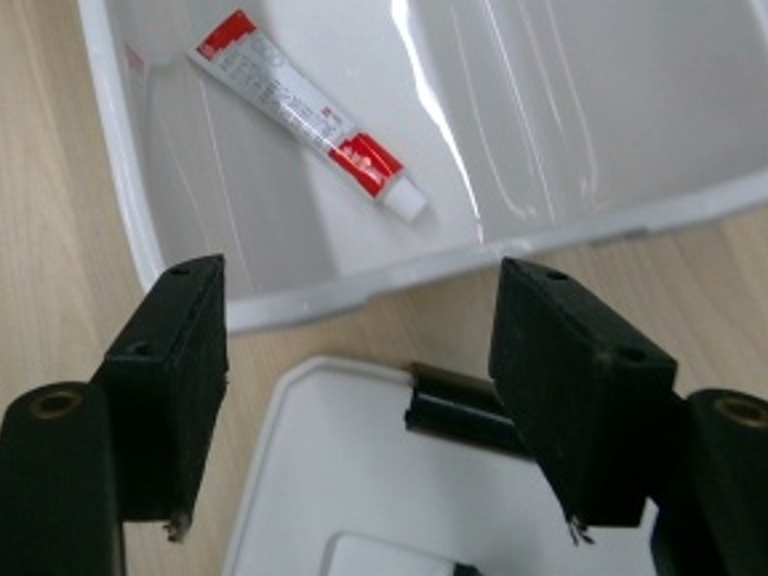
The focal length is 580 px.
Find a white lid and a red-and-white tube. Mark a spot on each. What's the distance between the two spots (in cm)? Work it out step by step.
White lid: at (404, 198), depth ≈ 26.6 cm
Red-and-white tube: at (236, 52), depth ≈ 28.1 cm
Offset in the image plane ≈ 10.8 cm
Depth offset = 28.1 − 26.6 = 1.5 cm
Straight-line distance = √(offset in the image plane² + depth offset²) = √(10.8² + 1.5²) = 10.9 cm
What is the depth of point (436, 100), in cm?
28.5
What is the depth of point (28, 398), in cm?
6.8
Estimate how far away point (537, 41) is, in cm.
29.0
